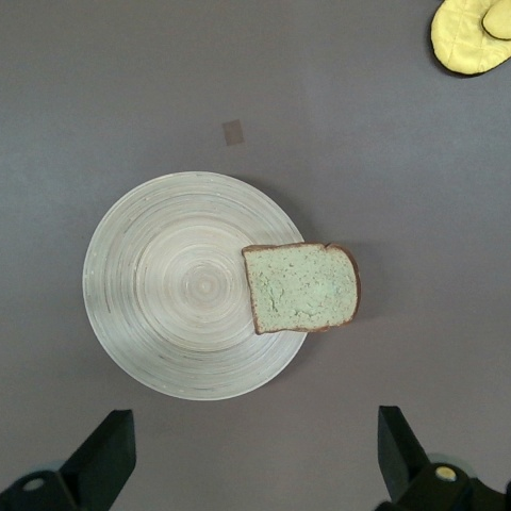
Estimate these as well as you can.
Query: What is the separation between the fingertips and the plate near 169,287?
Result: 422 millimeters.
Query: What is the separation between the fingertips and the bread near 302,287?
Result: 343 millimeters.
